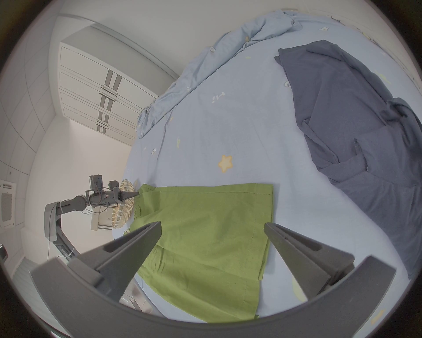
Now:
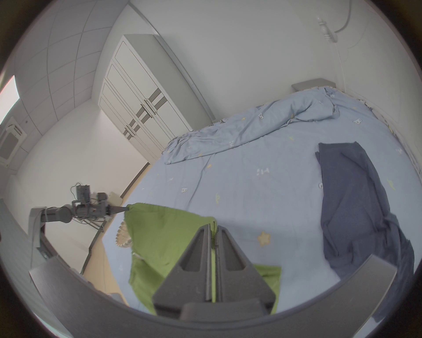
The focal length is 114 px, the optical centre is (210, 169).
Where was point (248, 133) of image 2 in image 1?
[202, 71]
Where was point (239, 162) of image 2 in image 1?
[196, 100]
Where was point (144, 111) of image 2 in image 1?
[106, 98]
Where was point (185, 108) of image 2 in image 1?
[144, 77]
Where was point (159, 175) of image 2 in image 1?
[136, 151]
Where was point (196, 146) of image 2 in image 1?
[159, 107]
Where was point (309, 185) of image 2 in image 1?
[272, 89]
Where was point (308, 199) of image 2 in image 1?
[273, 102]
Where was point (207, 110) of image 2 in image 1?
[169, 72]
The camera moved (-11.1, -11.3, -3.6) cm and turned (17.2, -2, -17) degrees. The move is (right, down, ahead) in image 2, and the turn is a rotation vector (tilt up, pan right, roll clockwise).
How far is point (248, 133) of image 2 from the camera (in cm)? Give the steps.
Same point in image 1: (202, 71)
Lens distortion: too large to triangulate
Estimated depth ≈ 59.8 cm
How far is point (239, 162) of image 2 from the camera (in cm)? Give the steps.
Same point in image 1: (196, 100)
Lens distortion: too large to triangulate
Estimated depth ≈ 51.8 cm
